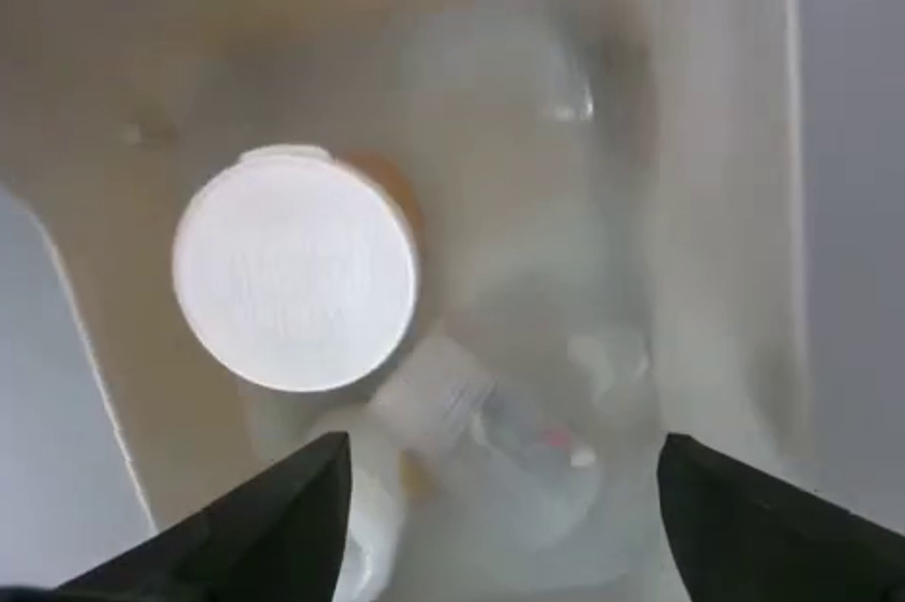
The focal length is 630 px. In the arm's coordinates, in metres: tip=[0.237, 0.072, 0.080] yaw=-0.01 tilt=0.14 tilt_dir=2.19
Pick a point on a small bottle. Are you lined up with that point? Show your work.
Small bottle: pixel (473, 415)
Going straight down, the gripper lands at: (507, 349)
Gap right in the picture: about -0.011 m
Gap up in the picture: about -0.021 m
Picture right, in the arm's axes = (cos(yaw), sin(yaw)) = (cos(-0.01), sin(-0.01)) = (1.000, -0.010)
Picture up, in the arm's axes = (-sin(yaw), cos(yaw)) = (0.010, 1.000)
Move = gap right * picture right + gap up * picture up = -0.011 * (1.000, -0.010) + (-0.021) * (0.010, 1.000) = (-0.011, -0.021) m
Goal = tip + move = (0.237, 0.072) + (-0.011, -0.021) = (0.226, 0.051) m
Distance to move = sqrt((-0.011)^2 + (-0.021)^2) = 0.024 m
Lined up (within 0.02 m)? 0.024 >= 0.02, so no
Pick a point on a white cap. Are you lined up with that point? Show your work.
White cap: pixel (296, 269)
Going straight down, the gripper lands at: (507, 349)
Gap right in the picture: about -0.042 m
Gap up in the picture: about 0.032 m
Picture right, in the arm's axes = (cos(yaw), sin(yaw)) = (cos(-0.01), sin(-0.01)) = (1.000, -0.010)
Picture up, in the arm's axes = (-sin(yaw), cos(yaw)) = (0.010, 1.000)
Move = gap right * picture right + gap up * picture up = -0.042 * (1.000, -0.010) + 0.032 * (0.010, 1.000) = (-0.042, 0.032) m
Goal = tip + move = (0.237, 0.072) + (-0.042, 0.032) = (0.195, 0.104) m
Distance to move = sqrt((-0.042)^2 + 0.032^2) = 0.053 m
Lined up (within 0.02 m)? 0.053 >= 0.02, so no
